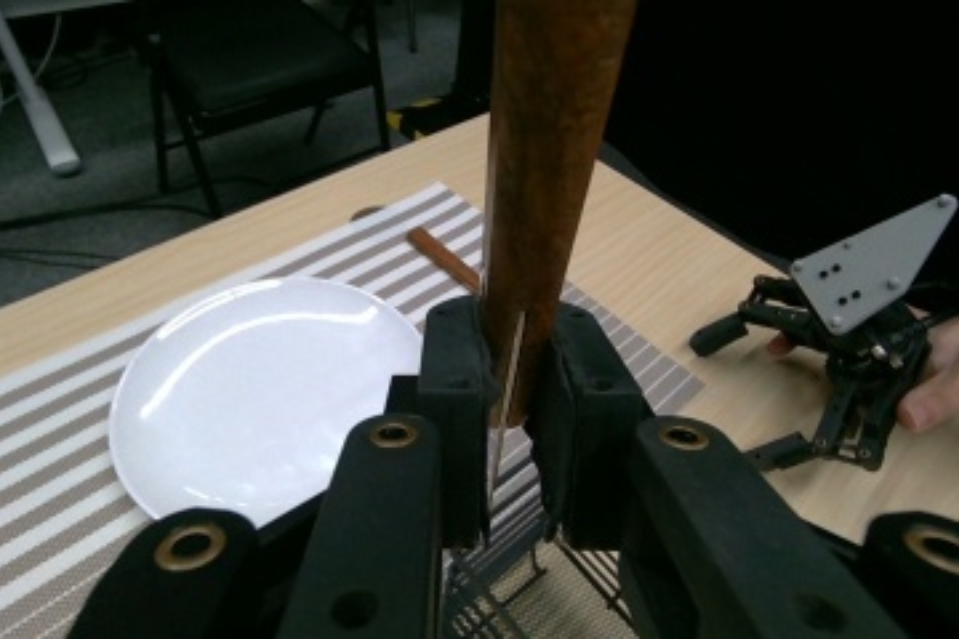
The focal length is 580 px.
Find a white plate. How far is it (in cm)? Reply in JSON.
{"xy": [257, 379], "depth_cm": 38.3}
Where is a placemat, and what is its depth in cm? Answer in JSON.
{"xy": [17, 515], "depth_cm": 31.7}
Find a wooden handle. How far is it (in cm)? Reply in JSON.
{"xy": [531, 227], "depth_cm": 7.1}
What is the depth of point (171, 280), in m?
0.444
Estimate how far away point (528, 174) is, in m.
0.065
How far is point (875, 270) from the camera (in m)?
0.312
